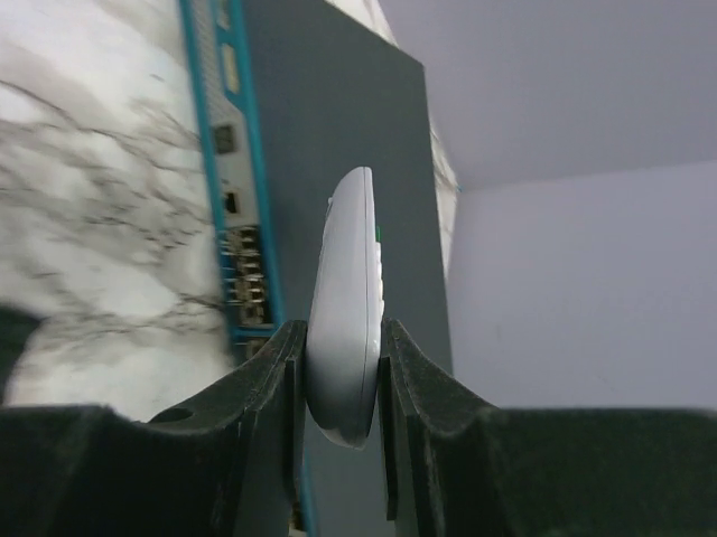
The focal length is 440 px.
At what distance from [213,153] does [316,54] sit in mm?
101

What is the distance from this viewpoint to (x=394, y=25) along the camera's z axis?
519 millimetres

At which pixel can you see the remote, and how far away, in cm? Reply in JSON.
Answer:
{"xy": [350, 302], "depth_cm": 12.8}

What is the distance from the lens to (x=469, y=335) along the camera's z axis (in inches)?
24.73

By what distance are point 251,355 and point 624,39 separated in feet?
1.680

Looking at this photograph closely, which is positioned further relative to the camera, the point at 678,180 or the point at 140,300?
the point at 678,180

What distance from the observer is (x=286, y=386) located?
96 mm

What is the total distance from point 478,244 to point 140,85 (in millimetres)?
564

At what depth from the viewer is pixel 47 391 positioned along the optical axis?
7.08 inches

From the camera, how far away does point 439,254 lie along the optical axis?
485 millimetres

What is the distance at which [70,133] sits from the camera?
7.59 inches

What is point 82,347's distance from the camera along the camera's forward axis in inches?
7.60

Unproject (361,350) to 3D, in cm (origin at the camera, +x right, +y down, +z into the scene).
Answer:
(0.0, 2.1, 11.7)

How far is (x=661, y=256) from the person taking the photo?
560 millimetres

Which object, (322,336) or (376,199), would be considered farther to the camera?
(376,199)

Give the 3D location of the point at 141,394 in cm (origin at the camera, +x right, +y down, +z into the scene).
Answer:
(-10.9, 6.1, 21.7)

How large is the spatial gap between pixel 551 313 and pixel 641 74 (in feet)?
1.007

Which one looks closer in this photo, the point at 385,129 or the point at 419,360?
the point at 419,360
